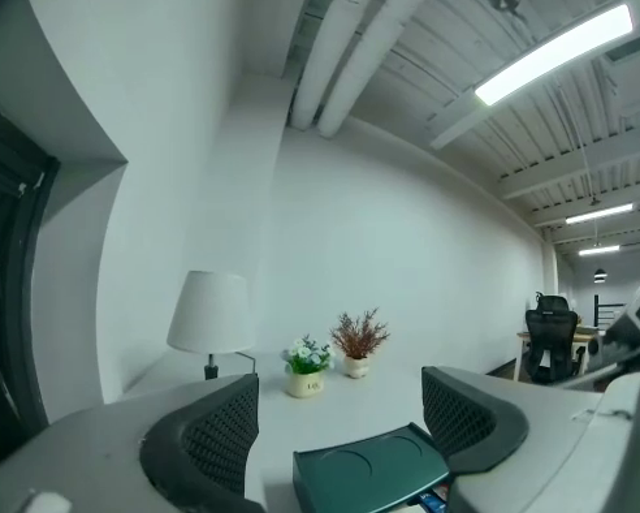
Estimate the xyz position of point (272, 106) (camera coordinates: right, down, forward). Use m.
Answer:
(-0.335, -1.015, 1.149)

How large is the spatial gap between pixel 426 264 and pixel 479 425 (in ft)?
5.875

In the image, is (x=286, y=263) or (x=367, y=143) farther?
(x=367, y=143)

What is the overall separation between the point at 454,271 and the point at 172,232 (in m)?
2.210

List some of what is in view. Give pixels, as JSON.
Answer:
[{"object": "blue packet", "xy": [435, 503]}]

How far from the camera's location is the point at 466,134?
164.7cm

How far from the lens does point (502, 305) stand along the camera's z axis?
1.955 m

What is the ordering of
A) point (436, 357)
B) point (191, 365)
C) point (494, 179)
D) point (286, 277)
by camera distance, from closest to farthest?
point (191, 365) → point (286, 277) → point (436, 357) → point (494, 179)

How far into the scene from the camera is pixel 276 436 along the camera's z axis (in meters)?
0.336

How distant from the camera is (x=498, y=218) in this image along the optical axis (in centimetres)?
212.1

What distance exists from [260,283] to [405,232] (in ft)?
3.961

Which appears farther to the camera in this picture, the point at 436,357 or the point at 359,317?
the point at 436,357

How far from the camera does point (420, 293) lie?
1540 mm

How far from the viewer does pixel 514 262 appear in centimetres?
215.8

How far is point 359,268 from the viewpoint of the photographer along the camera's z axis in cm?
140.0

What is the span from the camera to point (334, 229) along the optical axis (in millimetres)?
1381

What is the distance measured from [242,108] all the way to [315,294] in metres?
1.323

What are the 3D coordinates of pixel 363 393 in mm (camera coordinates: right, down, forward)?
(141, 464, 560)
